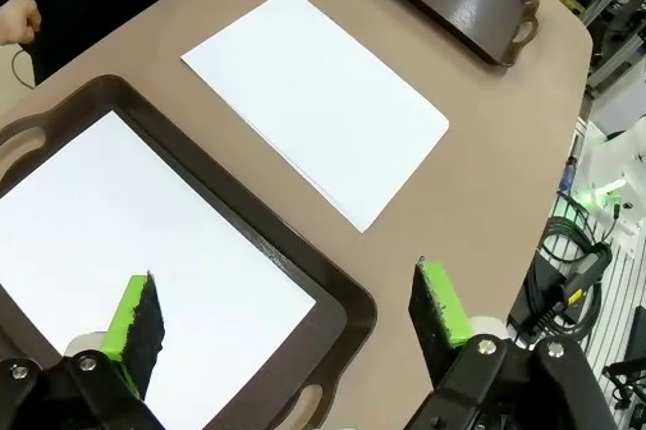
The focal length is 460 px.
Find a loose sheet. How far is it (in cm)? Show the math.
Position in the image: (320, 97)
Endpoints: (241, 18), (407, 179)
Span in the image = √((407 - 241)² + (179 - 18)²) = 231 px
Physical span ≈ 29.8 cm
Distance = focal length · physical span / span in the image = 460 · 29.8 / 231 = 59.3 cm
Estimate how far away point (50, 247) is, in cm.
41.1
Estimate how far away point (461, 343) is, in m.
0.097
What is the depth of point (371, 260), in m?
0.484
